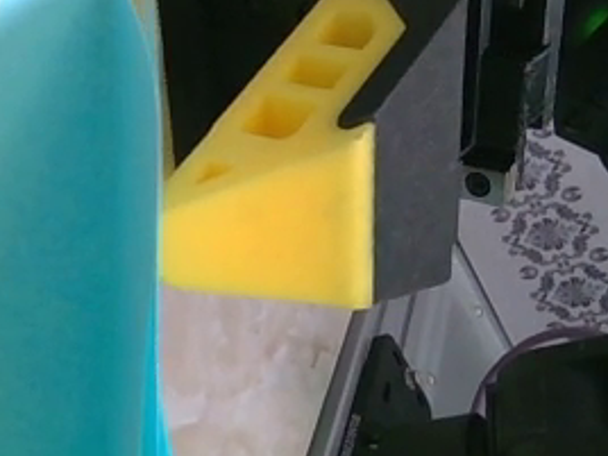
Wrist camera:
> Depth estimate for the spot at (507, 51), please. Answer in cm.
18.1 cm
> For this photo, is the spot at (518, 395) or the spot at (69, 273) closer to the camera?
the spot at (69, 273)
> how much deeper in the frame is the spot at (230, 395) than the spot at (316, 89)
Answer in cm.
28.1 cm
> Depth estimate for the spot at (300, 80), please. Answer in cm.
14.2 cm
